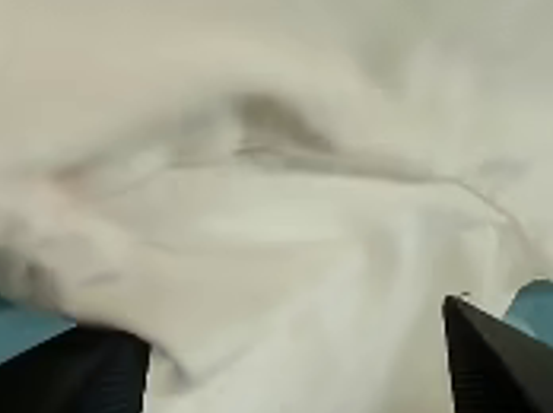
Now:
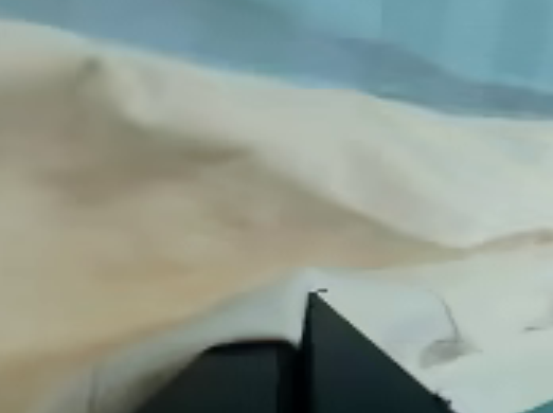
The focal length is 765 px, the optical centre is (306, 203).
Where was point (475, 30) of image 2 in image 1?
out of view
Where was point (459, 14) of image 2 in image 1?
out of view
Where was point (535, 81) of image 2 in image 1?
out of view
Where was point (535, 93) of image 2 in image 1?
out of view
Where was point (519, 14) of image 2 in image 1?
out of view
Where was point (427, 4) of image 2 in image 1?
out of view
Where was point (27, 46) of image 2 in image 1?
out of view
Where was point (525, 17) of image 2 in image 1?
out of view
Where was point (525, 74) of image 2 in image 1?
out of view
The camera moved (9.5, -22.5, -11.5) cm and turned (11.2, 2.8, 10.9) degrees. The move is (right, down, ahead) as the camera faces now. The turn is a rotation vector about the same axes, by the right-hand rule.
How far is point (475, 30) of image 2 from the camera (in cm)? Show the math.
In image 1: out of view, so can't triangulate
Depth: about 32.3 cm
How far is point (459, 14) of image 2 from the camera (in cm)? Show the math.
In image 1: out of view, so can't triangulate
Depth: about 31.3 cm
